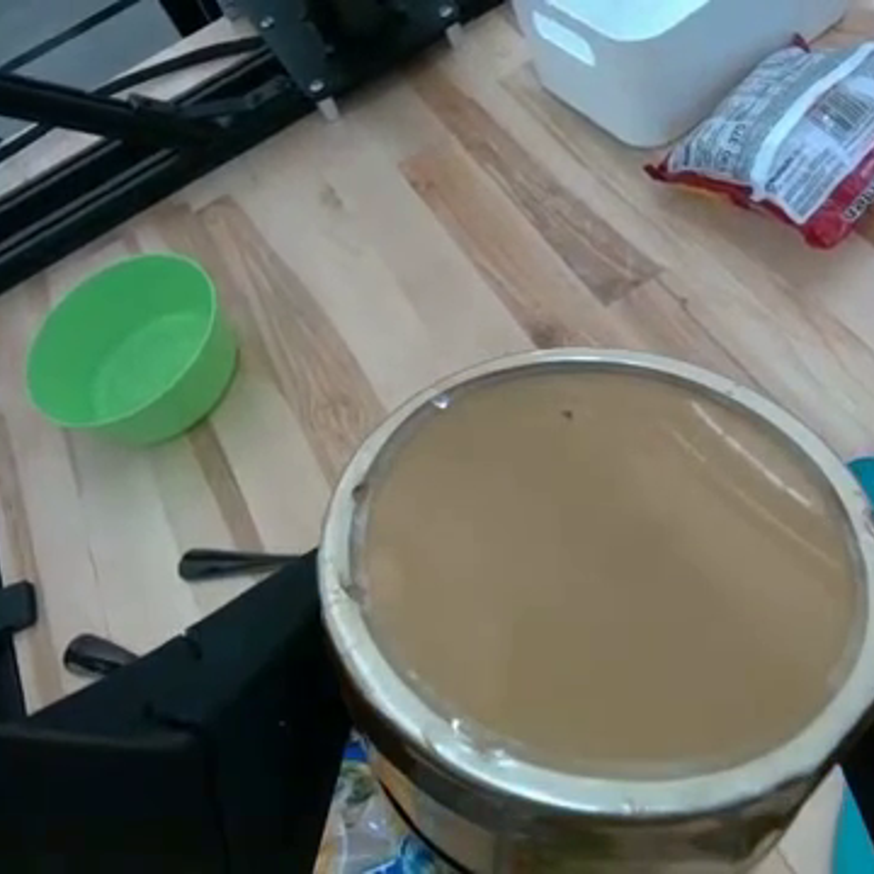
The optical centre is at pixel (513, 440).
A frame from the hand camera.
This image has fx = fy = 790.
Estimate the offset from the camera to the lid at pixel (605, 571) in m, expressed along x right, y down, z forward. 0.010, 0.013, 0.082
